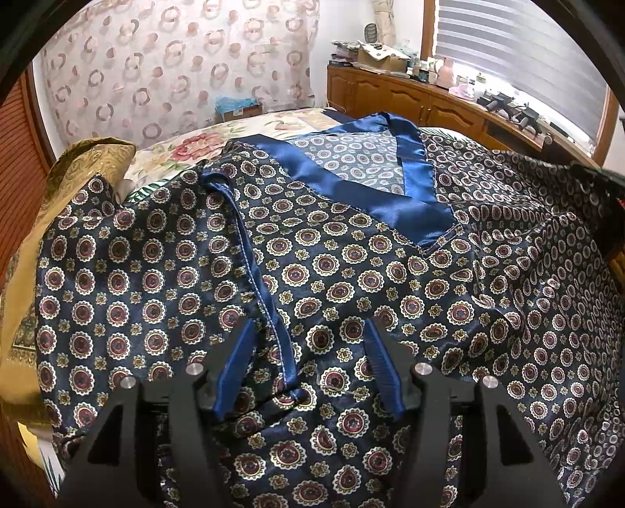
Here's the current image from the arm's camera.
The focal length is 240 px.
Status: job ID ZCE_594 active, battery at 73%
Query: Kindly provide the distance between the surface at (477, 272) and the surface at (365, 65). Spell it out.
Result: Seventy-three inches.
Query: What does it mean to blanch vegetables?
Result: Boil briefly, then cool in ice water
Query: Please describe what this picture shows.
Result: A navy garment with a round medallion pattern and shiny blue trim is spread out in front of a gripper's two blue-padded fingers, with wooden cabinets and a window behind.
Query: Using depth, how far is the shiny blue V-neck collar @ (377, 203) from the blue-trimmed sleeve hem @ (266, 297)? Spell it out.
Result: Four inches.
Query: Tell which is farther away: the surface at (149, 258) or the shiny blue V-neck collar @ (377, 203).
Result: The shiny blue V-neck collar @ (377, 203).
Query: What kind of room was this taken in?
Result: A bedroom
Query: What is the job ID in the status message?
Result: ZCE_594
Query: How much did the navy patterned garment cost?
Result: Can't tell from the photo
